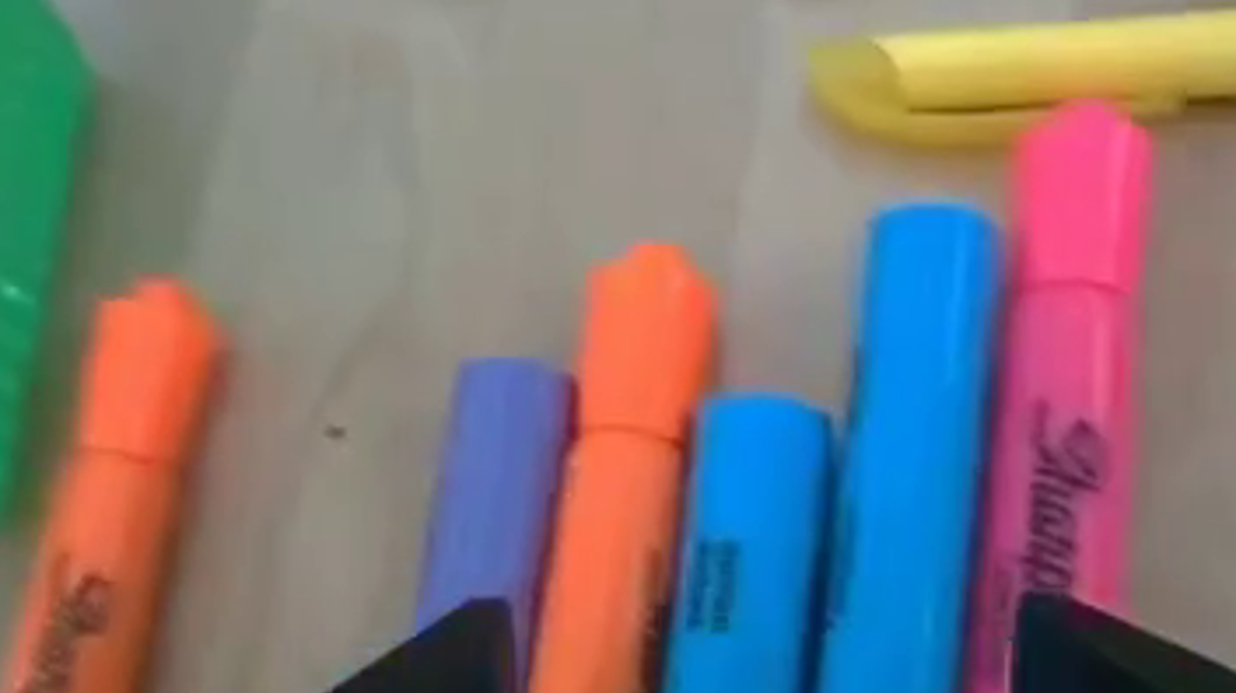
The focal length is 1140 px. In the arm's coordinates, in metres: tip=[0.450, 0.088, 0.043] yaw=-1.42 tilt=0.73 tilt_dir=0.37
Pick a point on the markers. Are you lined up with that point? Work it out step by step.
Markers: at (891, 673)
Going straight down, the gripper lands at: (782, 677)
Error right in the picture ≈ 0.012 m
Error up in the picture ≈ 0.000 m
Picture right, in the arm's axes = (cos(yaw), sin(yaw)) = (cos(-1.42), sin(-1.42)) = (0.150, -0.989)
Picture up, in the arm's axes = (-sin(yaw), cos(yaw)) = (0.989, 0.150)
Move = error right × picture right + error up × picture up = 0.012 × (0.150, -0.989) + 0.000 × (0.989, 0.150) = (0.002, -0.012) m
Target = tip + move = (0.450, 0.088) + (0.002, -0.012) = (0.452, 0.076) m
Length of the move = √(0.002² + (-0.012)²) = 0.012 m
Lined up (within 0.02 m)? 0.012 < 0.02, so yes
